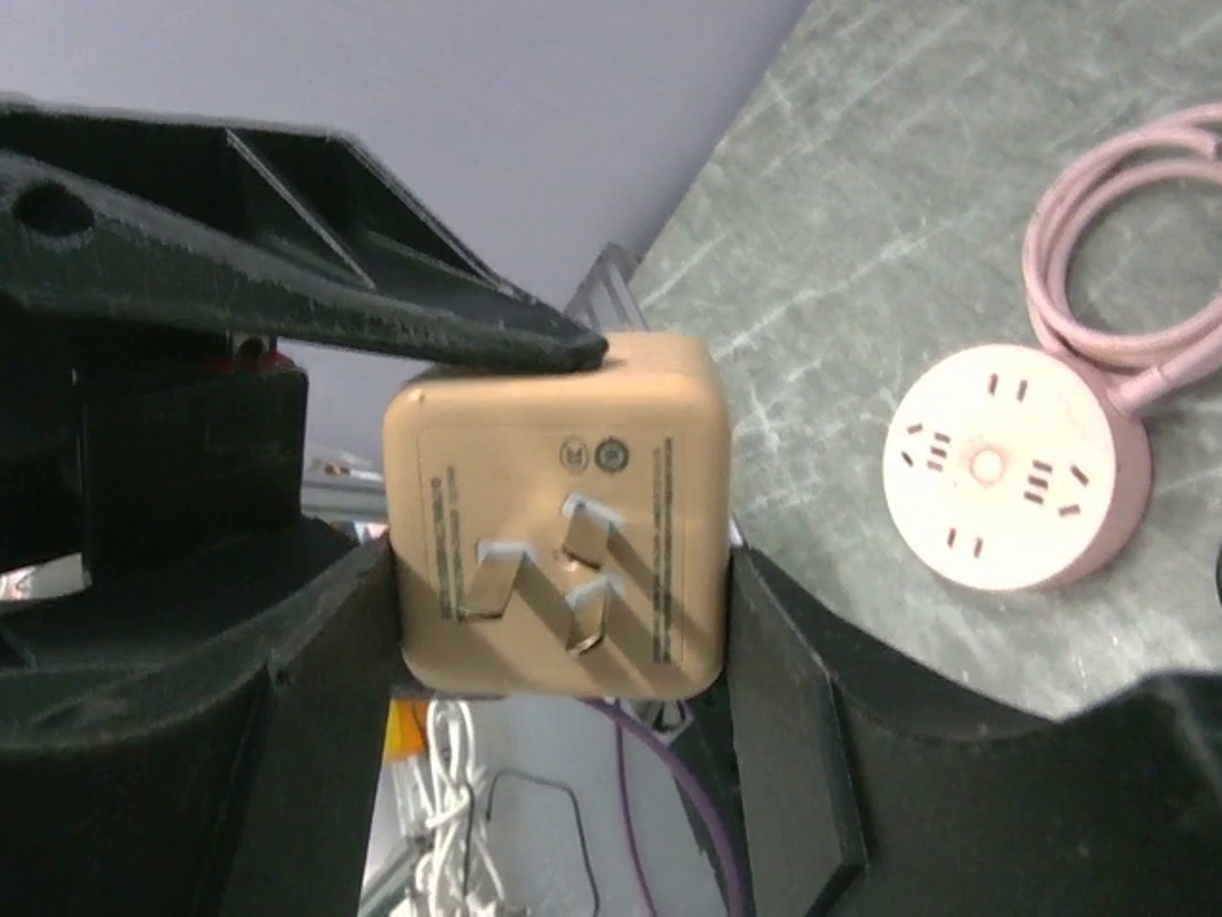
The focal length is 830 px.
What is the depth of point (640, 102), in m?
0.562
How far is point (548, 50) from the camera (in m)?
0.517
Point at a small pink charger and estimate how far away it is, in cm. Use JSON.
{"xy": [1014, 449], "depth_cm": 32.9}
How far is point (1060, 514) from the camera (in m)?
0.313
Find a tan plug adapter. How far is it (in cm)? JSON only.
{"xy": [558, 472], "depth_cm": 13.2}
